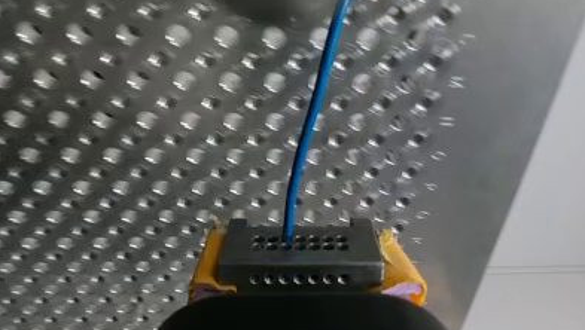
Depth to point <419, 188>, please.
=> 0.241 m.
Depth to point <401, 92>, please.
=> 0.208 m.
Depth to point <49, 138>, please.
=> 0.215 m.
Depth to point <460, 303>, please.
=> 0.299 m.
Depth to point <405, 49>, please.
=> 0.196 m.
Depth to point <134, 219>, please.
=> 0.247 m.
